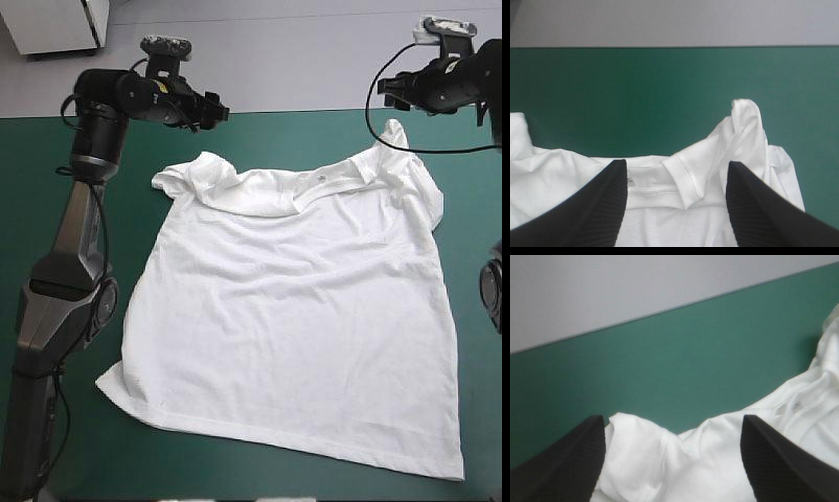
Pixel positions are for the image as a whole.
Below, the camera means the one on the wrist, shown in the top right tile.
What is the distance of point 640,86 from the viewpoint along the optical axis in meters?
0.406

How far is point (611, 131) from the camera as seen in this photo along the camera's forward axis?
0.394m

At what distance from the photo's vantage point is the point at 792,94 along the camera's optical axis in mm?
341

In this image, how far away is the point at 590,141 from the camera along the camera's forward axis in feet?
1.303

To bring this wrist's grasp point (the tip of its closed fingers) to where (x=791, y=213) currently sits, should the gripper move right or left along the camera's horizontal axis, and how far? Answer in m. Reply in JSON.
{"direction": "right", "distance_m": 0.034}

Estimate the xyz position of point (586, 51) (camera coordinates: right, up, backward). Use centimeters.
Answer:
(-15.9, 10.9, -46.1)

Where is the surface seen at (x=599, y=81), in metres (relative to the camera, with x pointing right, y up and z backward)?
(-0.126, 0.050, -0.430)

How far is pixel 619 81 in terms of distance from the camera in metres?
0.419

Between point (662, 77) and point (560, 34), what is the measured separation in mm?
242

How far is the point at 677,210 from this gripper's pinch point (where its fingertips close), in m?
0.228

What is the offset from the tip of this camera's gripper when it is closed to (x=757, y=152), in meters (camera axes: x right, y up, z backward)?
(0.098, -0.017, -0.182)

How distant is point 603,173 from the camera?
0.102 metres

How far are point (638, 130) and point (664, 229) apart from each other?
0.461 ft

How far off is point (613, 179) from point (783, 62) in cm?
32.9

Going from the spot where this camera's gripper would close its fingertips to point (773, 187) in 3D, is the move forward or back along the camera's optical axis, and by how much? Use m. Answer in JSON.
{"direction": "forward", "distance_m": 0.177}

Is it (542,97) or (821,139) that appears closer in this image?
(821,139)

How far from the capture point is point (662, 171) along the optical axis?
0.330m

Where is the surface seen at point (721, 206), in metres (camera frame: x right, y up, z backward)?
(0.058, -0.117, -0.314)

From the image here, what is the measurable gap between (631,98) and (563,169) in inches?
5.86

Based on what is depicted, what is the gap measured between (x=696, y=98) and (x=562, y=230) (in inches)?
12.59

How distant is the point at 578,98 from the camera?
1.410 feet

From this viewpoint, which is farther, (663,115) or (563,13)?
(563,13)

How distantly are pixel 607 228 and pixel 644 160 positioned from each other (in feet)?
0.879

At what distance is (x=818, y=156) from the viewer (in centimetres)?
30.9
